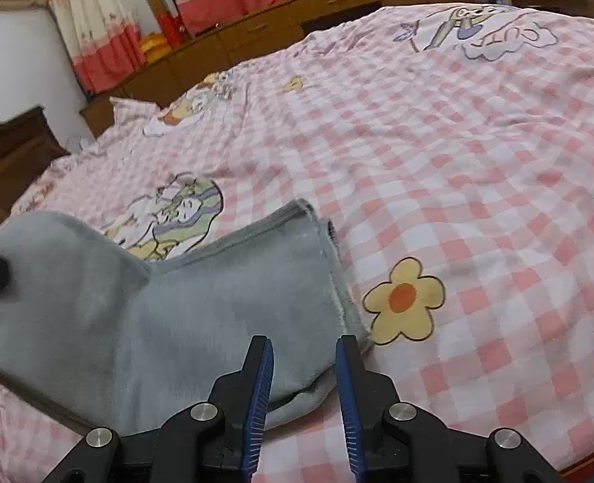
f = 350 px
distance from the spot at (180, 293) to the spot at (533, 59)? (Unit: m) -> Just about 0.465 metres.
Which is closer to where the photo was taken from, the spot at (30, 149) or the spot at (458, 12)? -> The closer one is the spot at (458, 12).
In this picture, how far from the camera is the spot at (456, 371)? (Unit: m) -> Around 0.162 metres.
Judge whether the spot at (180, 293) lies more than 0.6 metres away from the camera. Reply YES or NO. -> NO
